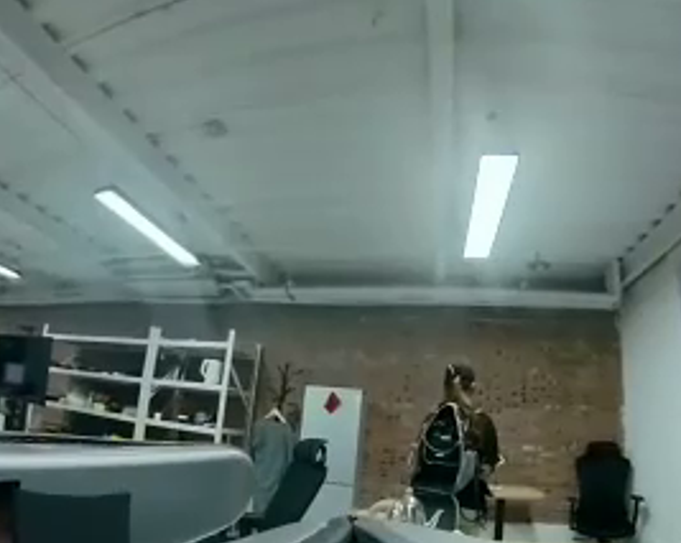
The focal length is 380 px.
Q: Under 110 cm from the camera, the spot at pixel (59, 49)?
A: no
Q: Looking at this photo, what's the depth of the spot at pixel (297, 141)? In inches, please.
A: ~95.4 in
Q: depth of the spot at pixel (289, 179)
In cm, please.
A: ~281.3 cm
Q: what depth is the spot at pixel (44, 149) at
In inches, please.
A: ~98.0 in
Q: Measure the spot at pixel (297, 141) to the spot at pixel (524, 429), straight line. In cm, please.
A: ~314.5 cm
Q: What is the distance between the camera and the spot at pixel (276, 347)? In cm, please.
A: ~413.1 cm
